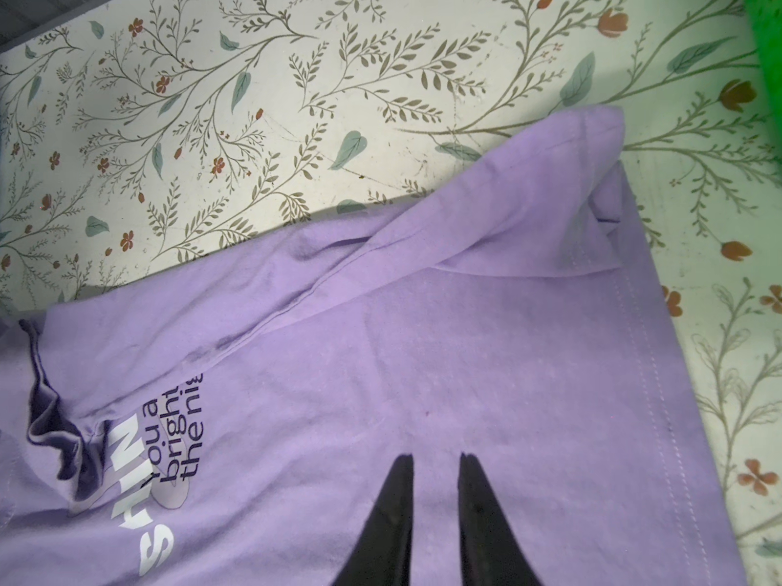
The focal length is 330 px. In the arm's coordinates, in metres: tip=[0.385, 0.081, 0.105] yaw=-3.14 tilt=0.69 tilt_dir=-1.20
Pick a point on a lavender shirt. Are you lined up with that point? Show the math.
Lavender shirt: pixel (207, 408)
Spot straight below the gripper: (481, 410)
Error right in the picture ≈ -0.197 m
Error up in the picture ≈ -0.008 m
Picture right, in the arm's axes = (cos(yaw), sin(yaw)) = (cos(-3.14), sin(-3.14)) = (-1.000, -0.002)
Picture up, in the arm's axes = (-sin(yaw), cos(yaw)) = (0.002, -1.000)
Move = error right × picture right + error up × picture up = -0.197 × (-1.000, -0.002) + (-0.008) × (0.002, -1.000) = (0.197, 0.008) m
Goal = tip + move = (0.385, 0.081) + (0.197, 0.008) = (0.582, 0.089) m
Distance to move = √(0.197² + 0.008²) = 0.197 m
Lined up (within 0.02 m)? 0.197 ≥ 0.02, so no
